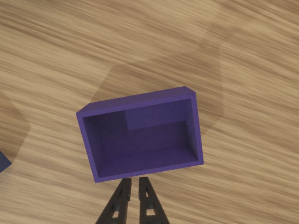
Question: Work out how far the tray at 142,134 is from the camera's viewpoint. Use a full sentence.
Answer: Along the camera's viewing axis, the tray at 142,134 is 0.21 m out.

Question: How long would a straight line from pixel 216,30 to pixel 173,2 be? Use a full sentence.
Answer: The segment joining pixel 216,30 and pixel 173,2 has a length of 0.05 m.

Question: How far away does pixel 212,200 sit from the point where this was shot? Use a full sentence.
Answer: Relative to the camera, pixel 212,200 sits at a depth of 0.23 m.

